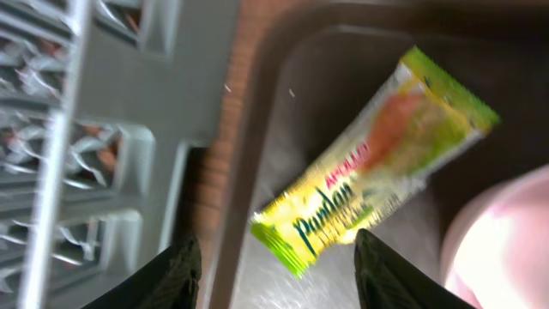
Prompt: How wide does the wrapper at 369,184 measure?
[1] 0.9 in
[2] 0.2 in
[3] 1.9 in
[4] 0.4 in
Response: 3

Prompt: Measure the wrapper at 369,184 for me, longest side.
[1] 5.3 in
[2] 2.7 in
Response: 1

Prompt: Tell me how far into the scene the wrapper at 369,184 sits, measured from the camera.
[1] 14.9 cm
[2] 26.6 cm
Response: 1

